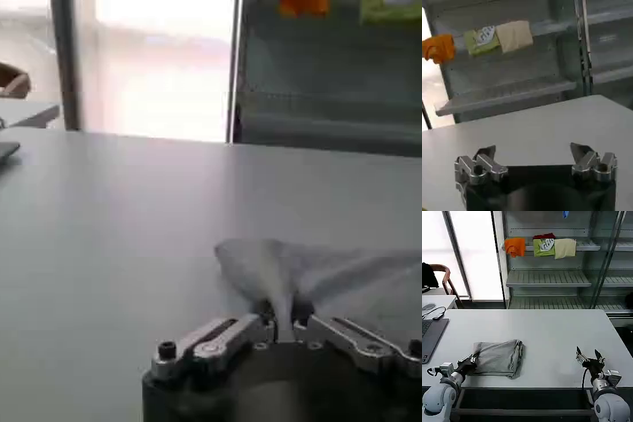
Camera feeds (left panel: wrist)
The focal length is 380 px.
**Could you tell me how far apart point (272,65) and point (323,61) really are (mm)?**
194

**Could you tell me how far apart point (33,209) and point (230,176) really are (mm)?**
215

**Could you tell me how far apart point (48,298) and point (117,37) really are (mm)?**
1583

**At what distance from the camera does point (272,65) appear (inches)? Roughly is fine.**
55

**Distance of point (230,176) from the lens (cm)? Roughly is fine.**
46

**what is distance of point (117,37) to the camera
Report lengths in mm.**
1604

